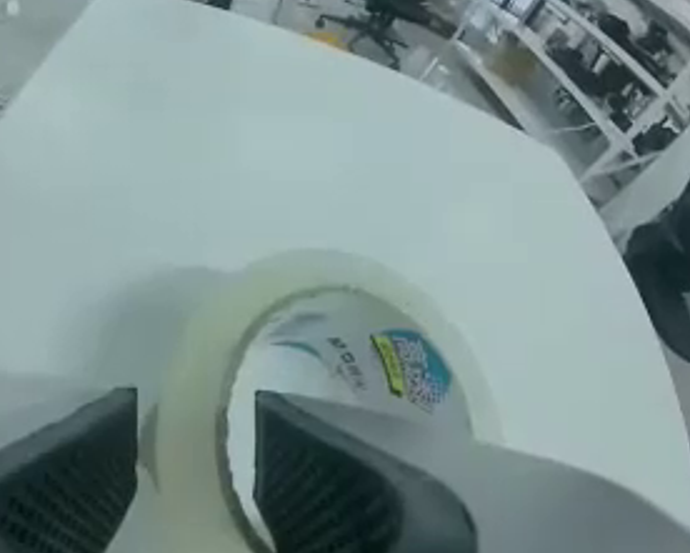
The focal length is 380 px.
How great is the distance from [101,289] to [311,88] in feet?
0.663

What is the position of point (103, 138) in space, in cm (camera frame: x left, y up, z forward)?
(11.2, 6.4, 14.4)

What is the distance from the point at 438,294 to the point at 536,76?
3838 mm

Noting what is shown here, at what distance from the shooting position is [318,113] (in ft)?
0.782

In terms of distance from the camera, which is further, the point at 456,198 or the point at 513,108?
the point at 513,108

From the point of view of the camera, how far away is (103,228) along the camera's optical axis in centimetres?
12.8

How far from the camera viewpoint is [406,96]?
0.308 meters

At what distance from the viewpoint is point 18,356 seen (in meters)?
0.092

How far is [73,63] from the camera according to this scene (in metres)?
0.151

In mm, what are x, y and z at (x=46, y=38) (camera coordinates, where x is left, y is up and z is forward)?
(1167, 970, 1000)

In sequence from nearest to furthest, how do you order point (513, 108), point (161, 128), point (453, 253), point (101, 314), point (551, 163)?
point (101, 314)
point (161, 128)
point (453, 253)
point (551, 163)
point (513, 108)

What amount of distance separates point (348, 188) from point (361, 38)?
2576 millimetres

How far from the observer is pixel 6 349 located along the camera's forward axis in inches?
3.55

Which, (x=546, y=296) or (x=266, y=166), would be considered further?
(x=546, y=296)

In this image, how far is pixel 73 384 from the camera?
3.97 inches

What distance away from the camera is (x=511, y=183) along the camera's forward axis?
340 millimetres

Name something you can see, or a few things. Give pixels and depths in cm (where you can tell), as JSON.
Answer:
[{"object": "tape roll", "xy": [406, 371]}, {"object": "white table", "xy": [258, 98], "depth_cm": 21.5}]

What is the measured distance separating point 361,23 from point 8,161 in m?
2.743
